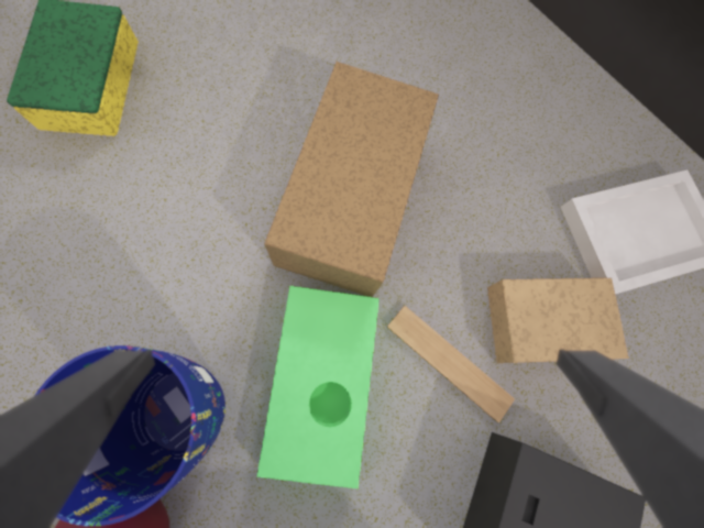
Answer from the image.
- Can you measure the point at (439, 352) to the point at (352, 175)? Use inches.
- 6.1 inches
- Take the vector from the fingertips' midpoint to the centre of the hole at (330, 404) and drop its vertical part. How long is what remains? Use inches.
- 1.0 inches
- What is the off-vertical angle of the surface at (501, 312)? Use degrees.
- 1°
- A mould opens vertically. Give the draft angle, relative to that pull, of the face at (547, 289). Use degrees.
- 90°
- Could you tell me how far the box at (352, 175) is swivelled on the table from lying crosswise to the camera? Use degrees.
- 73°
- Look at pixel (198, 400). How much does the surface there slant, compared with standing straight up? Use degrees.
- 0°
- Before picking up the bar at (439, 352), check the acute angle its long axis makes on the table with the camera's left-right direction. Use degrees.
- 41°
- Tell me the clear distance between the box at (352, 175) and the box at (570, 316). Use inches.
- 3.6 inches
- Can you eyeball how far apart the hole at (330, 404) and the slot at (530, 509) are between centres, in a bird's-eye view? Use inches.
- 5.6 inches
